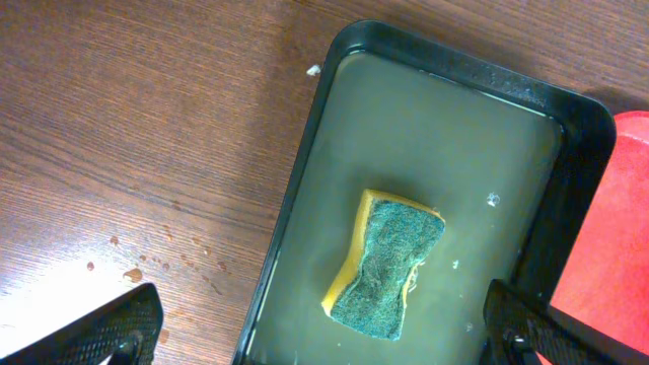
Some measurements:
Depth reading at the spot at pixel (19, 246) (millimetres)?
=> Maybe 236mm.
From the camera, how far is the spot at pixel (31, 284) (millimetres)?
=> About 239mm.
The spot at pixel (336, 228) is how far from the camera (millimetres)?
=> Around 241mm.
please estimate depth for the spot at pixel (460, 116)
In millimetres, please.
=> It's 237mm away.
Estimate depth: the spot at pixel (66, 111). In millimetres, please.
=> Depth: 229mm.
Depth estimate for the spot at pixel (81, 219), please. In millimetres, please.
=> 236mm, roughly.
